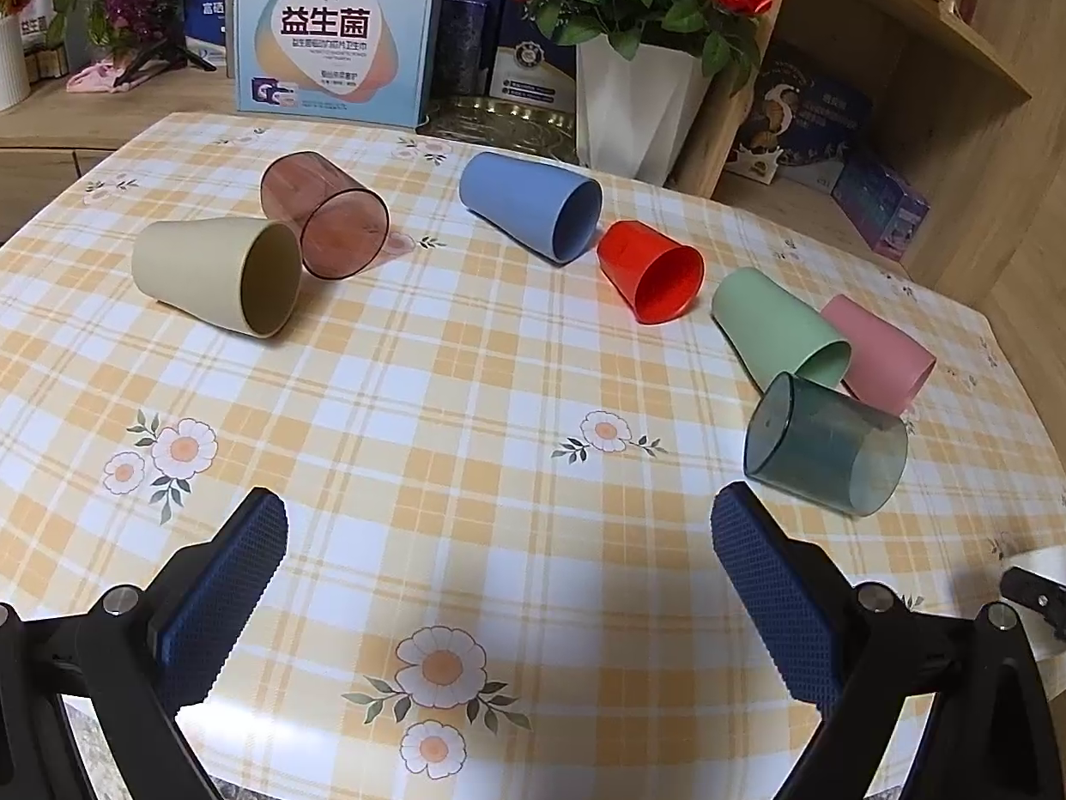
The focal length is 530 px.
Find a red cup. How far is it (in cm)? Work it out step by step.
Location: (654, 299)
Opposite edges: (597, 251), (694, 299)
Apparent size = sqrt((694 - 597)**2 + (299 - 251)**2) = 108 px
True size ~ 8.3 cm
Depth = focal length * true size / apparent size = 530 * 8.3 / 108 = 40.7 cm
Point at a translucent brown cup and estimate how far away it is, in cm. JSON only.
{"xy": [339, 221], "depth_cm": 33.0}
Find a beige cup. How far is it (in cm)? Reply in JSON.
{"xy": [234, 272], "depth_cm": 26.0}
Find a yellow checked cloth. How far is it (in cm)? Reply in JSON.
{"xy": [501, 632], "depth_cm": 20.8}
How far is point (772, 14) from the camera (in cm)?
40.5
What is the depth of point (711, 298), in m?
0.425
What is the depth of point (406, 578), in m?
0.220
